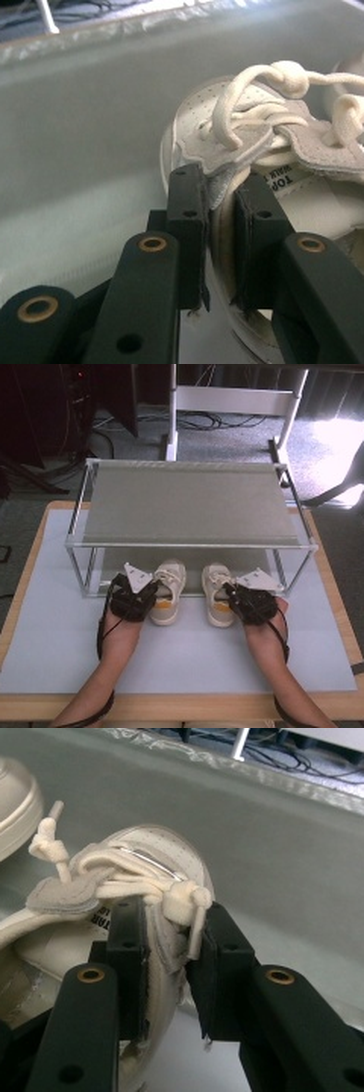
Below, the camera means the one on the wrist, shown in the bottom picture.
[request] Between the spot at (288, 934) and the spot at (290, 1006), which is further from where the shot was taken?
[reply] the spot at (288, 934)
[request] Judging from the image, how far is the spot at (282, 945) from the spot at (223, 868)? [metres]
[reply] around 0.068 metres
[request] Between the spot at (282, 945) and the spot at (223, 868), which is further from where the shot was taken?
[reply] the spot at (223, 868)
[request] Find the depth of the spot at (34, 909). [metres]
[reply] around 0.103 metres
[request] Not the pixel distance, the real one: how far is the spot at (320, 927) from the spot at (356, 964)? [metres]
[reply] around 0.029 metres
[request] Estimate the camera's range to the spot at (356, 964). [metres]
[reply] around 0.210 metres
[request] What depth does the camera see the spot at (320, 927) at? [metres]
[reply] around 0.223 metres
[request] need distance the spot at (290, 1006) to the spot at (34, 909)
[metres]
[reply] around 0.080 metres
